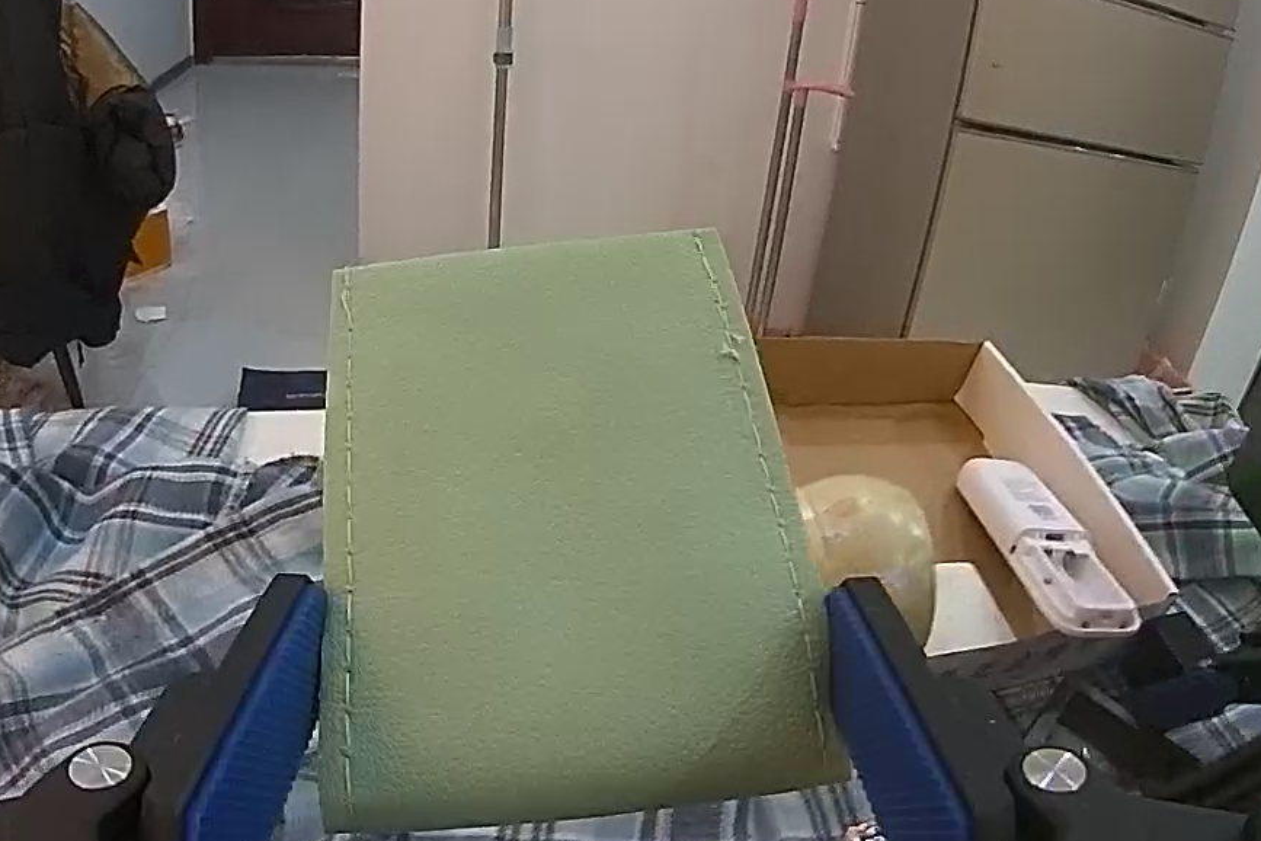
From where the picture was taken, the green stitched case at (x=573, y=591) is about eleven centimetres away.
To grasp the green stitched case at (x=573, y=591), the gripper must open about six centimetres.
